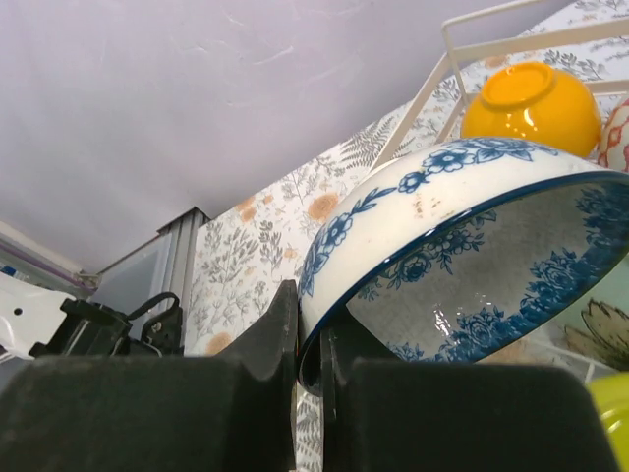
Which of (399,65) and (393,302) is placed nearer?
(393,302)

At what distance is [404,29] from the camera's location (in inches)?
20.90

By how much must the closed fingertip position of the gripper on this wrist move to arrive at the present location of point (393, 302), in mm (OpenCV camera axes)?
(36, 8, 19)

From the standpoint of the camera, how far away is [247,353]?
7.9 centimetres

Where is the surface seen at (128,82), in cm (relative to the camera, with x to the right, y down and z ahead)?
(-25.9, -22.0, 53.2)

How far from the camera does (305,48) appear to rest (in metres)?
0.53

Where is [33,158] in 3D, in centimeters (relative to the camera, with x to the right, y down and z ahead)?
(-43.2, -12.5, 58.6)

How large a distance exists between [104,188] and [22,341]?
348mm

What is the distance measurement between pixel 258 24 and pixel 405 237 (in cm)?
51.3

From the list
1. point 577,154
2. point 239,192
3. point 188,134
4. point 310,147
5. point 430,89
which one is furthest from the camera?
point 239,192

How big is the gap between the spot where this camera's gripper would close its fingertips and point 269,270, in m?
0.34

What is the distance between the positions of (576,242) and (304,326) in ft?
0.37

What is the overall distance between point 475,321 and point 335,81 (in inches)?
18.90

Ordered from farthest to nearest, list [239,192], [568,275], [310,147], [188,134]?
[239,192] > [310,147] > [188,134] > [568,275]

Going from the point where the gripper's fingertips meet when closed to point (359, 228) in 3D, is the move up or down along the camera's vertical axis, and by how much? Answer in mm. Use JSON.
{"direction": "up", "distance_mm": 22}

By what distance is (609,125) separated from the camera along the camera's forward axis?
0.893ft

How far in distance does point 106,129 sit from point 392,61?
435mm

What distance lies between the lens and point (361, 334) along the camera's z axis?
0.09m

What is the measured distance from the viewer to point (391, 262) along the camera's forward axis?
0.09 metres

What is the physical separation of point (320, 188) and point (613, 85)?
331mm

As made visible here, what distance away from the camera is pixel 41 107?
0.54m

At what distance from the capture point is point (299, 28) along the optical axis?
514 millimetres

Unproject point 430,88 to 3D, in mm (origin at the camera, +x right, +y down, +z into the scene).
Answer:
(111, -145, 367)

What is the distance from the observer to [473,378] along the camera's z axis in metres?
0.03

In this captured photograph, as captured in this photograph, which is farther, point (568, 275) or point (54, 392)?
point (568, 275)

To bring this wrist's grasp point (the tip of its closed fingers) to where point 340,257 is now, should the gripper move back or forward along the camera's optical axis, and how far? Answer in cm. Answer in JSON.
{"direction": "back", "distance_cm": 4.9}
